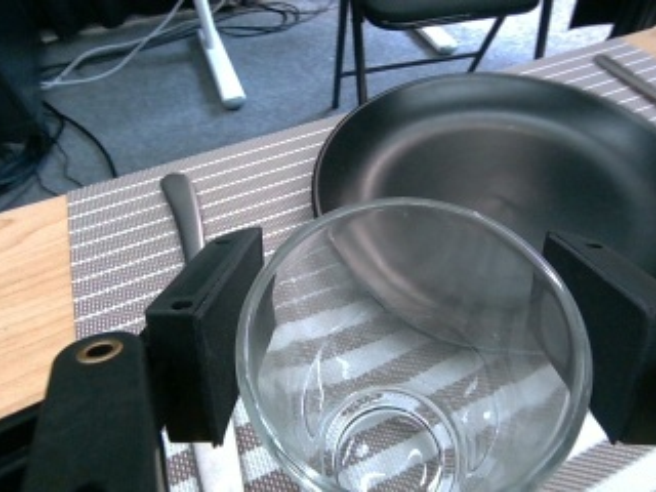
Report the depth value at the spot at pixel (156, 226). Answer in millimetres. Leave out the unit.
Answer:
266
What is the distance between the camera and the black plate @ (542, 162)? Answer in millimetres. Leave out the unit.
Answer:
263
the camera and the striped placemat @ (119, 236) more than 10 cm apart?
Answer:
Yes.
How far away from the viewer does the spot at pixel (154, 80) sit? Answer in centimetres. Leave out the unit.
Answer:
153.1
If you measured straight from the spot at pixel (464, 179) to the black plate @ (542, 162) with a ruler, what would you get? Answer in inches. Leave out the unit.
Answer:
2.0
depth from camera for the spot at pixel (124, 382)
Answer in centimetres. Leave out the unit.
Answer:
6.3
